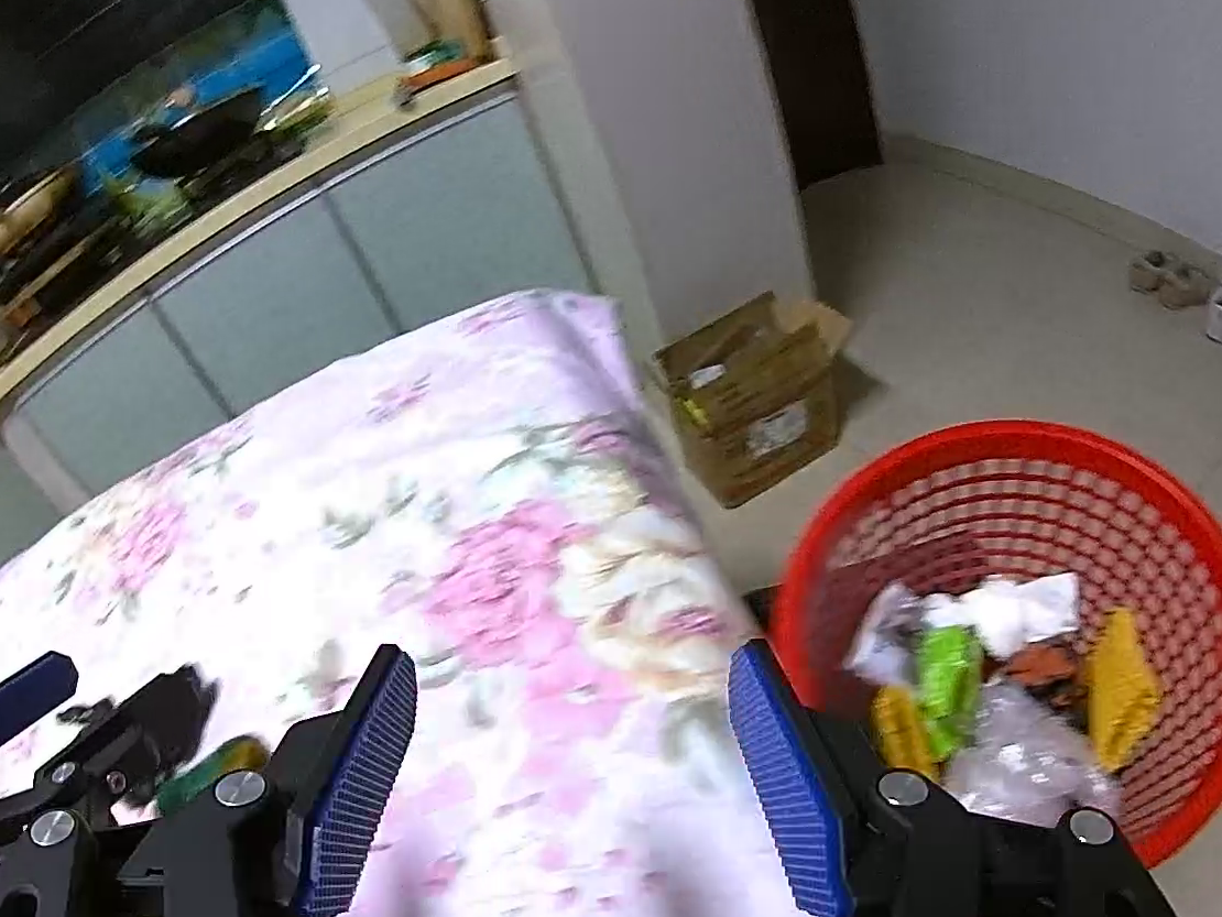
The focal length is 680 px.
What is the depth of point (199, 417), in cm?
114.9
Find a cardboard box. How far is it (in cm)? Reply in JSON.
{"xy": [746, 383], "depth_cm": 105.6}
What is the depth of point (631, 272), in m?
1.092
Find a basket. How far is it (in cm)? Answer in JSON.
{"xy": [985, 498], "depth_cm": 28.4}
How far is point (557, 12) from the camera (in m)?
0.763
